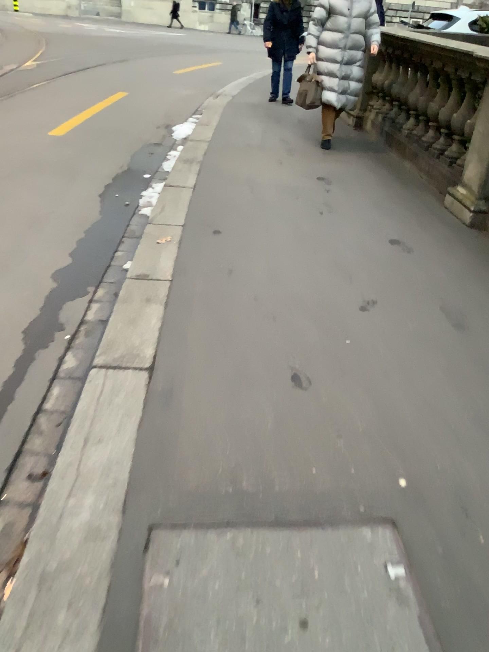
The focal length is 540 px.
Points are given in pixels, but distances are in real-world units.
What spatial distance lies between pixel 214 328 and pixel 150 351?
327 mm

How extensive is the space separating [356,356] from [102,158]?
11.8 ft

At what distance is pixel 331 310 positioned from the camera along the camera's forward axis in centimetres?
267

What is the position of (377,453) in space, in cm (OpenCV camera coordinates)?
(46, 46, 184)

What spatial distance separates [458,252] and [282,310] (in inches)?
57.4

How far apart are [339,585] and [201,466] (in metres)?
0.56

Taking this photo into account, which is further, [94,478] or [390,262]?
[390,262]

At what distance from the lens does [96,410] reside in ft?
6.46

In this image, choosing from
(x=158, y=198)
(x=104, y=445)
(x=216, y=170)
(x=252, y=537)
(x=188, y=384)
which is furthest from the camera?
(x=216, y=170)

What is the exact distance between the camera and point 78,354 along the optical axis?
239 centimetres

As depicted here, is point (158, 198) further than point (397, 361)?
Yes

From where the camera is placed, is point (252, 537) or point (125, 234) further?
point (125, 234)

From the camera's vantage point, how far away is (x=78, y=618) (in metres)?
1.30

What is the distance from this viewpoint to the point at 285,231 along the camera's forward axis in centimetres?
354

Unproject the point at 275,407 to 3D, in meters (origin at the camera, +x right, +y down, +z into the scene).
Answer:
(0.12, 0.33, 2.02)

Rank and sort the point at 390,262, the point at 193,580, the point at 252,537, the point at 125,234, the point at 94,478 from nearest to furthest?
the point at 193,580 → the point at 252,537 → the point at 94,478 → the point at 390,262 → the point at 125,234

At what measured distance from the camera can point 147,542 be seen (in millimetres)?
1500

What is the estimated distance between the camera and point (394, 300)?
2809mm

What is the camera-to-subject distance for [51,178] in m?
4.39

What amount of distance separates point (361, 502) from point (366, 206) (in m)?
2.84

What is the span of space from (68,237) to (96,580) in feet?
8.27

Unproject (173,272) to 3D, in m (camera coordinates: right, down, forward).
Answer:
(-0.39, -0.26, 2.95)

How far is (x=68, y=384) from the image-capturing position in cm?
220
